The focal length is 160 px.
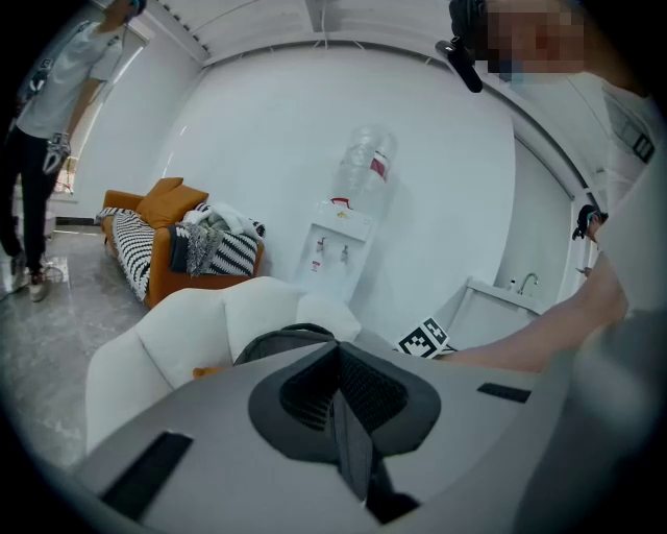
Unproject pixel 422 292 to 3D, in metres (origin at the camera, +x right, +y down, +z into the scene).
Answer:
(0.551, 0.162, 0.906)

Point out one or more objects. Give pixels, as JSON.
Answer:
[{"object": "white water dispenser", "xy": [340, 245]}, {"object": "orange sofa", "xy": [156, 245]}]

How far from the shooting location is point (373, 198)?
69.6 cm

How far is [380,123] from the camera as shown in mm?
830

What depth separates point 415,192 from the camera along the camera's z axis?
85.5cm

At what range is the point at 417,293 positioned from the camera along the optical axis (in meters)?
0.911

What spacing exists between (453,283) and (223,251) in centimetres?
130.7

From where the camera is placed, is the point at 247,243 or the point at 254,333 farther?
the point at 247,243

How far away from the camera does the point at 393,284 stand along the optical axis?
36.42 inches

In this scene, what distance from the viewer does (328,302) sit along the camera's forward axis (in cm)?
53.1

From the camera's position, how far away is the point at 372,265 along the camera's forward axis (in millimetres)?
930

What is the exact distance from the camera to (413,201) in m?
0.862

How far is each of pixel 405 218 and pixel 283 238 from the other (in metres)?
0.774

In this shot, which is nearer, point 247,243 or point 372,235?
point 372,235

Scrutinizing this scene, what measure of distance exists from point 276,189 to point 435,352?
1144 mm

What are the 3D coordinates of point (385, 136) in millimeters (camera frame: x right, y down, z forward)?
(245, -636, 615)

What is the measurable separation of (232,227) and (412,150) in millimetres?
1169
